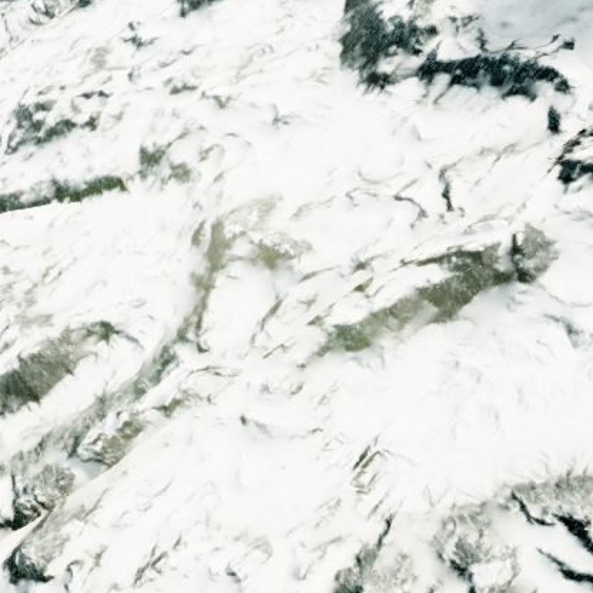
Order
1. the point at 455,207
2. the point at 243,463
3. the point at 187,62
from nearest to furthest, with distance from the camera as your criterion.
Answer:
the point at 243,463
the point at 455,207
the point at 187,62

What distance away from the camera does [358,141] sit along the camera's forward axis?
4.01 m

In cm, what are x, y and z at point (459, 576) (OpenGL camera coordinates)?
(81, -143, -248)

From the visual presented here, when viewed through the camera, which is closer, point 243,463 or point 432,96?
point 243,463

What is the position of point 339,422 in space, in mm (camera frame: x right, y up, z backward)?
(263, -828, -3067)

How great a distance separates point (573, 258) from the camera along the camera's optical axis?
3.14 meters

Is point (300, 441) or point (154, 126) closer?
point (300, 441)

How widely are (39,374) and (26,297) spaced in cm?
87

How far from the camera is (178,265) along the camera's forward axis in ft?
12.7

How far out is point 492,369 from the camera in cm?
302

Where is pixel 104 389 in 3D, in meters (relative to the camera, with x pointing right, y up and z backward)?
(-1.57, -0.76, -3.55)

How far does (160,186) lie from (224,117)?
36.3 inches

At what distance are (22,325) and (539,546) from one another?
4.00 m

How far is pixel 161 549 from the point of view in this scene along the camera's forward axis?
281 centimetres

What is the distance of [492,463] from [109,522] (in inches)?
96.5

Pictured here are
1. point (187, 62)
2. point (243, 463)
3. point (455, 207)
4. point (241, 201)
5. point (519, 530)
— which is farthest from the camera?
point (187, 62)

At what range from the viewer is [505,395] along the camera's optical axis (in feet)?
9.68

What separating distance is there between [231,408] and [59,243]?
2.66 m

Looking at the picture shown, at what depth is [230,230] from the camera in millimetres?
3615

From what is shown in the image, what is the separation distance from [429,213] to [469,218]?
10.7 inches

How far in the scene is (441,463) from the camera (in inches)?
113

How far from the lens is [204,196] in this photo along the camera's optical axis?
4.11 m

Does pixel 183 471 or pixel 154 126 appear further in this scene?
pixel 154 126
